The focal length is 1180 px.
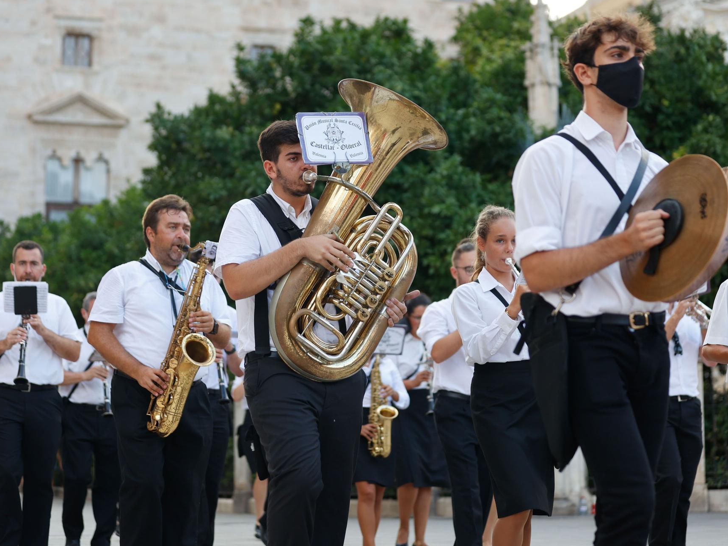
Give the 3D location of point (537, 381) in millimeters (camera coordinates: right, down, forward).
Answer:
(632, 396, 4311)

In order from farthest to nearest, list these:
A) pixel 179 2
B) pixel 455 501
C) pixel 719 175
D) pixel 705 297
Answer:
1. pixel 179 2
2. pixel 705 297
3. pixel 455 501
4. pixel 719 175

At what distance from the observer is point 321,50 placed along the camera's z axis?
2281 cm

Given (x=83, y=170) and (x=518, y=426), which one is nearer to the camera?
(x=518, y=426)

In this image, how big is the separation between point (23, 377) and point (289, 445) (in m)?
4.11

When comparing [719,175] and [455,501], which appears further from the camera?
[455,501]

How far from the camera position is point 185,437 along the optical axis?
23.9ft

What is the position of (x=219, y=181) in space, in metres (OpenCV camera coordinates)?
(-2.63, -1.67, 21.47)

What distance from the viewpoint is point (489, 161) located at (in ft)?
75.7

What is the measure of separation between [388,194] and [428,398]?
9.64m

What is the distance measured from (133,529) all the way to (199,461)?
62 cm

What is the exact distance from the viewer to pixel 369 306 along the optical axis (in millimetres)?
5836

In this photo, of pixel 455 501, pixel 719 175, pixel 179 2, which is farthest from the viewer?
pixel 179 2

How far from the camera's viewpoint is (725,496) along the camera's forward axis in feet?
43.5

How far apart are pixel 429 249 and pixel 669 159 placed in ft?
18.5

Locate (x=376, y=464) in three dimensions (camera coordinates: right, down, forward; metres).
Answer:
(0.12, 1.73, 10.68)

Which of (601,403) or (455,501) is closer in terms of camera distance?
(601,403)

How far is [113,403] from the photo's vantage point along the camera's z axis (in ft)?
23.9

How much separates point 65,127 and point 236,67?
22.4 m

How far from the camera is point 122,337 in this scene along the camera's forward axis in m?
7.42

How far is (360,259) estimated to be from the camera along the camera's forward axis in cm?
579

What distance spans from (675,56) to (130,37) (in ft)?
83.8

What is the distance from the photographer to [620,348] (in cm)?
422
